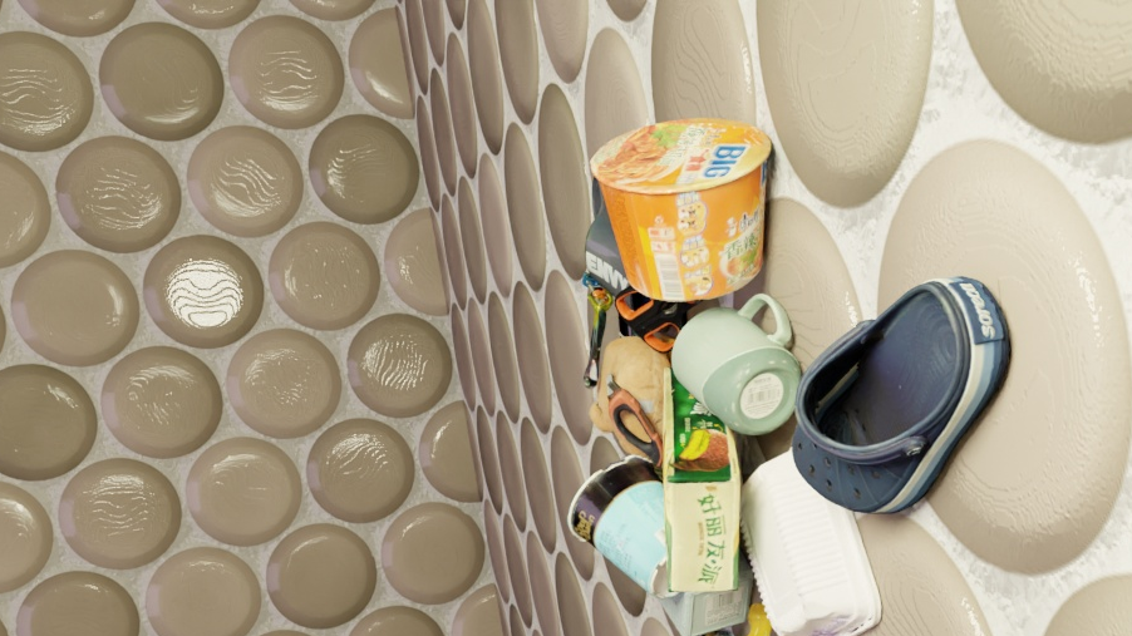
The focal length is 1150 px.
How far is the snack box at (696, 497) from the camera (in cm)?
105.2
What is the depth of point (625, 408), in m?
1.29
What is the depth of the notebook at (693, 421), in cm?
124.1
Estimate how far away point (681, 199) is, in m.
0.93
